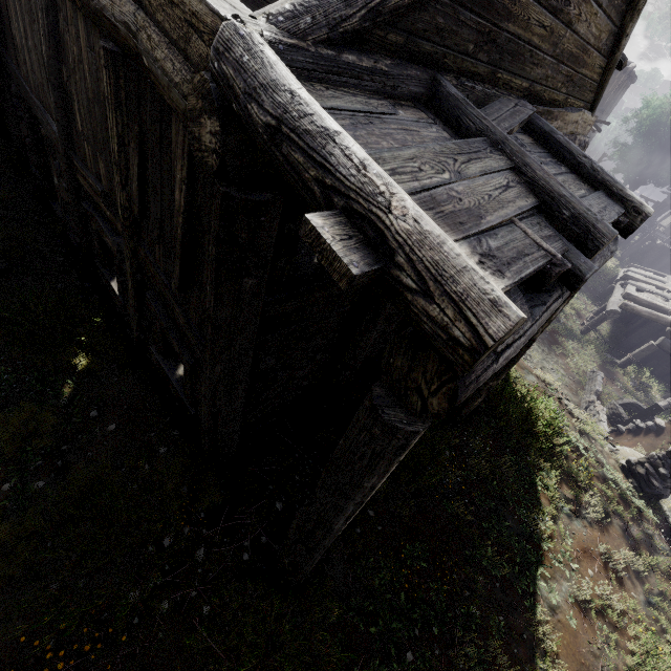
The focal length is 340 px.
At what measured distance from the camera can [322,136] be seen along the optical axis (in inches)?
71.3

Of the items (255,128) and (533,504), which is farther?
(533,504)

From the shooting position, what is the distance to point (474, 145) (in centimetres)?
296

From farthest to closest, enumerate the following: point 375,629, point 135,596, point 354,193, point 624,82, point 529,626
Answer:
point 624,82 → point 529,626 → point 375,629 → point 135,596 → point 354,193

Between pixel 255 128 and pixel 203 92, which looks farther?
pixel 203 92

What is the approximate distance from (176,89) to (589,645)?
880cm

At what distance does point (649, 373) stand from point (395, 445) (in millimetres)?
20512

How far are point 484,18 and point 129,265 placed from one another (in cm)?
527

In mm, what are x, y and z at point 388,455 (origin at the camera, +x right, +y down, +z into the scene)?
(360, 816, 2281)

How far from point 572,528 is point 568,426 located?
2533mm

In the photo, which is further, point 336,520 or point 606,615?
point 606,615

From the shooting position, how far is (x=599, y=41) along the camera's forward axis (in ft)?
16.5

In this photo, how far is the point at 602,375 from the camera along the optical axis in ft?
46.3

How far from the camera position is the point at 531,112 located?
4.07 m

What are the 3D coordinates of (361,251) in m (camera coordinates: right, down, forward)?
(0.13, -0.42, 1.68)

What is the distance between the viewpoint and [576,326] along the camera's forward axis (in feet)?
59.6

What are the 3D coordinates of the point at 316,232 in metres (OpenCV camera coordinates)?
(-0.10, -0.51, 1.65)

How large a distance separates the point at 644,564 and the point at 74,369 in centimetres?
1107

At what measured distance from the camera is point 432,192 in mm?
2236

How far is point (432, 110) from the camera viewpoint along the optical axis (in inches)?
132

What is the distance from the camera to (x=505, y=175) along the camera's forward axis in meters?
2.91

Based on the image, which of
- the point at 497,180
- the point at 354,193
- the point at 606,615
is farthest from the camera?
the point at 606,615

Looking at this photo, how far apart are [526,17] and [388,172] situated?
130 inches
